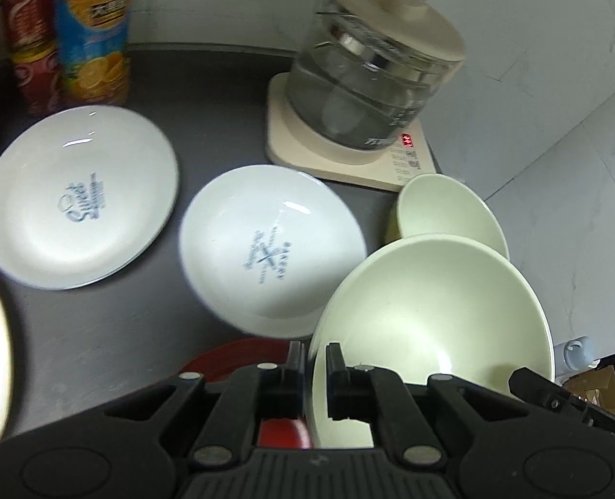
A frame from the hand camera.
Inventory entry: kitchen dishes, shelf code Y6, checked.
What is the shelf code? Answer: Y6
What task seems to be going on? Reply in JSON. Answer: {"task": "handling a pale green bowl among dishes"}
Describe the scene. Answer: A black gripper reaches over a dark grey surface holding white plates with blue lettering, a red dish and a large pale green bowl. Behind them are a clear glass vessel on a cream base and two colourful containers. A pale wall runs along the right side.
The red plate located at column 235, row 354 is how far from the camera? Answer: About 228mm.
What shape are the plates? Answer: Round
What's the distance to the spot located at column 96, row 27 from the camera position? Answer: Somewhere near 244mm.
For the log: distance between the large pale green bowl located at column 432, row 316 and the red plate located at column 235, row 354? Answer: ~131mm
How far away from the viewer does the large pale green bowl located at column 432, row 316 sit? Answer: About 214mm from the camera.
